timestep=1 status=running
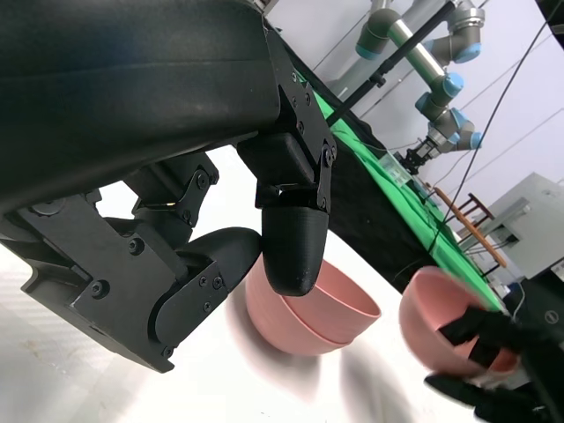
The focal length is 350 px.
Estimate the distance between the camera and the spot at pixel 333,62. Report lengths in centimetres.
177 cm.
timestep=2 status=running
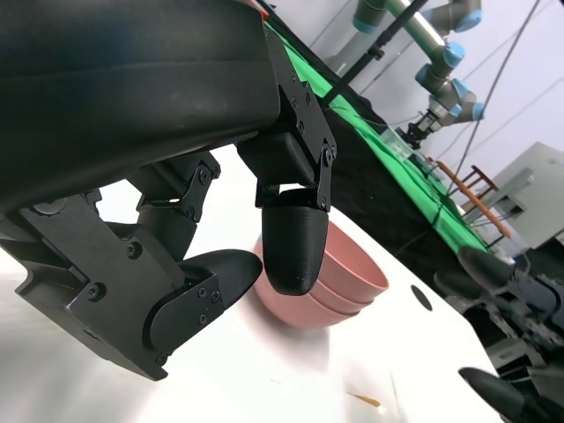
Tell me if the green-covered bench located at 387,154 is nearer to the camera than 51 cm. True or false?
False.
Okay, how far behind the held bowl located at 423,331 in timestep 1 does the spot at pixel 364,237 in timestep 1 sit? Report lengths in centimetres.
70 cm.
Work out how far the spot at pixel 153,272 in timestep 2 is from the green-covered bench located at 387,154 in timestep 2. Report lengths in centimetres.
100 cm.
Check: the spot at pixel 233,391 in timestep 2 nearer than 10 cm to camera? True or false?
False.
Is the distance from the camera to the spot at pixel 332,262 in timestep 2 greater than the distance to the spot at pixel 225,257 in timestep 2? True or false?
True.
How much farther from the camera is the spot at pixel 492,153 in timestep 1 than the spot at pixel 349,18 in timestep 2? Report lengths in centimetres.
38 cm.
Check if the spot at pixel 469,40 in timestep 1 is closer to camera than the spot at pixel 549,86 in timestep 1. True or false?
True.
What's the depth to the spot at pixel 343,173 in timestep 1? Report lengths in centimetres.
95 cm.
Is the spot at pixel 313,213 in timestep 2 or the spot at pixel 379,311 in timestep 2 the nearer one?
The spot at pixel 313,213 in timestep 2.
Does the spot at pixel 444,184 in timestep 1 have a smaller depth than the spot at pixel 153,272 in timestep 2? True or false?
False.
